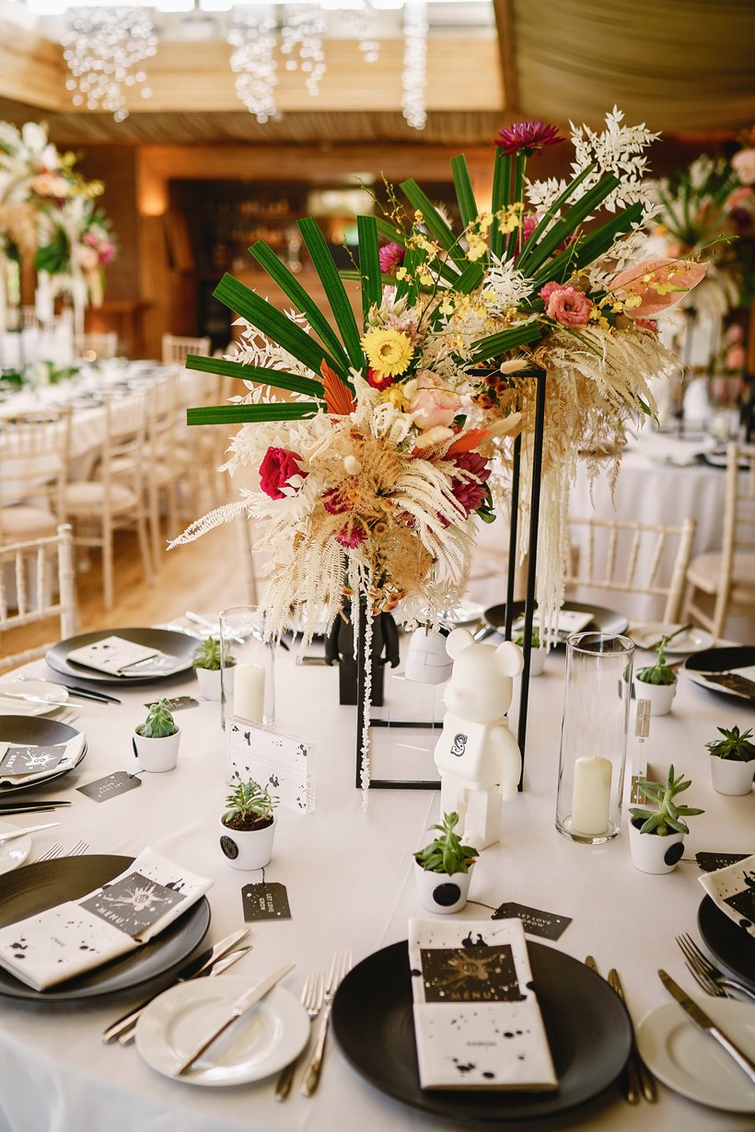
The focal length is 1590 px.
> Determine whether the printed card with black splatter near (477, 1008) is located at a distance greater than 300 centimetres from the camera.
no
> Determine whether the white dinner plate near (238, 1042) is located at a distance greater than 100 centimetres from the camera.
yes
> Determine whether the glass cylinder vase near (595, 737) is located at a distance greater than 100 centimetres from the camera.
yes
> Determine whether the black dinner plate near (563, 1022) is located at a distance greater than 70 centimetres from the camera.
yes
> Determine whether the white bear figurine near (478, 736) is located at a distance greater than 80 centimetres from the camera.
yes
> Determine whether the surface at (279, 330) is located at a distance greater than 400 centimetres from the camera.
no
